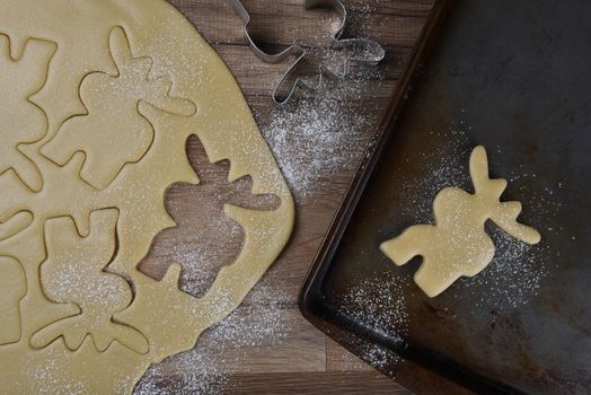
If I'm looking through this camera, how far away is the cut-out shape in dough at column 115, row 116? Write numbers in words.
fifty-six centimetres
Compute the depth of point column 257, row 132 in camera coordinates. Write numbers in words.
fifty-seven centimetres
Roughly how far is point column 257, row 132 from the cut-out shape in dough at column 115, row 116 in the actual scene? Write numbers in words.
eight centimetres
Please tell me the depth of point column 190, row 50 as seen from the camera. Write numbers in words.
fifty-six centimetres
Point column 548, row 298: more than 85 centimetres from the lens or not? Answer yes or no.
no
